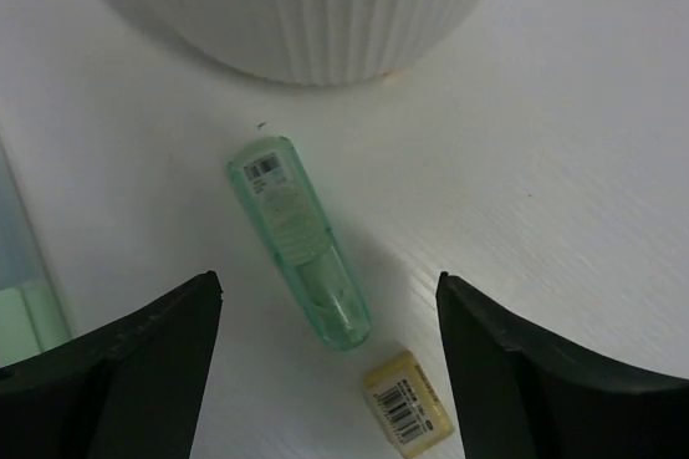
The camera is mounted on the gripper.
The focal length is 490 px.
Prompt: If I'm looking through this camera, how far away is the white ribbed container, in cm?
Response: 12.5 centimetres

Prompt: If I'm looking through this camera, how far away is the pale green marker, in cm?
Response: 18.6 centimetres

Prompt: If I'm looking through this camera, how far away is the small yellow eraser, in cm?
Response: 18.2 centimetres

Prompt: Give your best guess for how wide the small yellow eraser is. Answer in cm.
Response: 2.4 centimetres

Prompt: If you measured the small yellow eraser with a tape, what would you get along its longest side, in cm?
Response: 3.6 centimetres

Prompt: what is distance between the pale green marker @ (1, 264) and the small yellow eraser @ (408, 403)
Answer in cm.
Response: 16.4 centimetres

